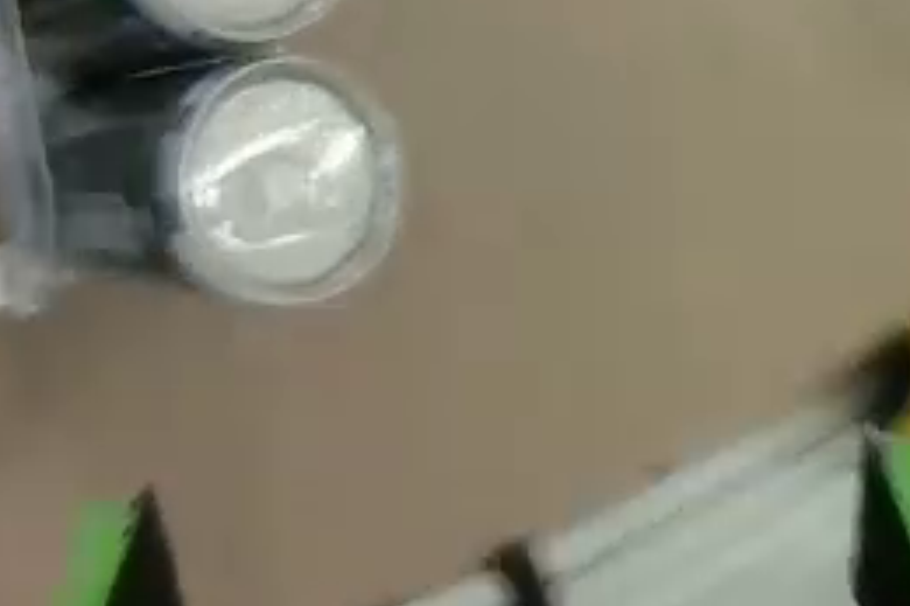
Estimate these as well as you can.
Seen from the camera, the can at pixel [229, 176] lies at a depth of 26.5 cm.
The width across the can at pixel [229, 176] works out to 4.9 cm.
